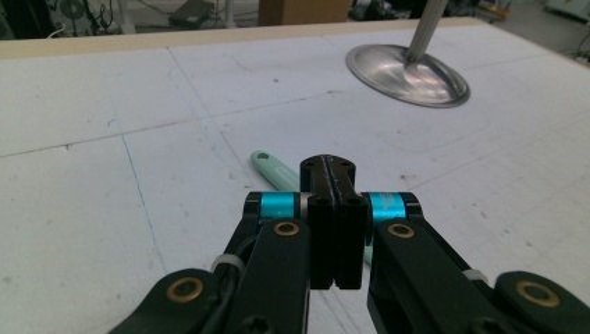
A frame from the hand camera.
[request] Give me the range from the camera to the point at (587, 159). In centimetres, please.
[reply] 28.6 centimeters
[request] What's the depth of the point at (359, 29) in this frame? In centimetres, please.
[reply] 45.7 centimeters
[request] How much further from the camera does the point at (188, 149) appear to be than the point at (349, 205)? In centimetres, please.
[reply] 13.6 centimeters
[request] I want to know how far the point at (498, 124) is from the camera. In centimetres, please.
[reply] 30.8 centimeters
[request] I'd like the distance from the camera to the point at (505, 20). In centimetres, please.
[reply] 343.9 centimeters
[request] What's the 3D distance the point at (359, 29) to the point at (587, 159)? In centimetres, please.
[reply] 32.0 centimeters
